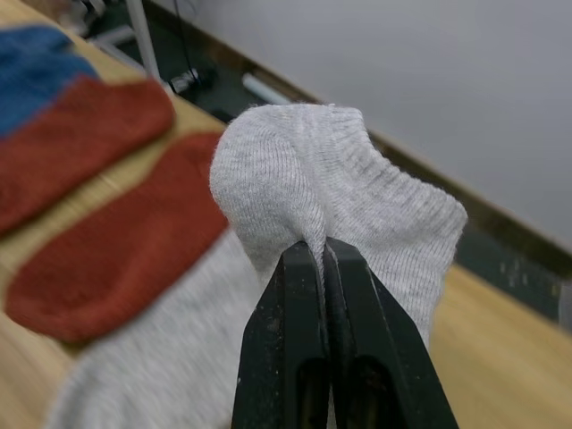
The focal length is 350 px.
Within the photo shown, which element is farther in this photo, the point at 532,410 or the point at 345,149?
the point at 532,410

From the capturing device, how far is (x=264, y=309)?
0.234ft

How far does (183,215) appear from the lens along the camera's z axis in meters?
0.231

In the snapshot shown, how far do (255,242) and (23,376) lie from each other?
16.1 cm

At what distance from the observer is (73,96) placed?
27.8 cm

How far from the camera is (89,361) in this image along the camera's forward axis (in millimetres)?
175

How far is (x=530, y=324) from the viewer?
0.211 meters

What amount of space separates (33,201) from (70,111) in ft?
0.278

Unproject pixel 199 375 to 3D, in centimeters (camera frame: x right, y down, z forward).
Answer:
(-4.4, 8.4, 17.5)

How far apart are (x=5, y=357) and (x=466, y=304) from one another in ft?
0.865

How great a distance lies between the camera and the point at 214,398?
16.9cm

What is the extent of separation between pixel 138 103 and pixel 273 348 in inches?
10.74

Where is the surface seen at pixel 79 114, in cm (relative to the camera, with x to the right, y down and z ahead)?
(-16.2, -7.5, 27.1)

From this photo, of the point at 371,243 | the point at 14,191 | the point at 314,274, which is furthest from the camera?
the point at 14,191

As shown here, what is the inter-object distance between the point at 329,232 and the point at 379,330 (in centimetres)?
4.5

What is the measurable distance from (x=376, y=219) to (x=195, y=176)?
173mm

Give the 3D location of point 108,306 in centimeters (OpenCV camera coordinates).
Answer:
(-9.7, 5.2, 18.8)

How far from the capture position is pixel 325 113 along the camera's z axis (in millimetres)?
130

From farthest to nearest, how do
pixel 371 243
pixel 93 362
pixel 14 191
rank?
pixel 14 191 > pixel 93 362 > pixel 371 243

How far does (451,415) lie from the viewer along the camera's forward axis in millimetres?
53

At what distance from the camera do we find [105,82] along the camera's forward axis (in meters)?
0.288

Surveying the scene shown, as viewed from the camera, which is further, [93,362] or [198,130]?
[198,130]
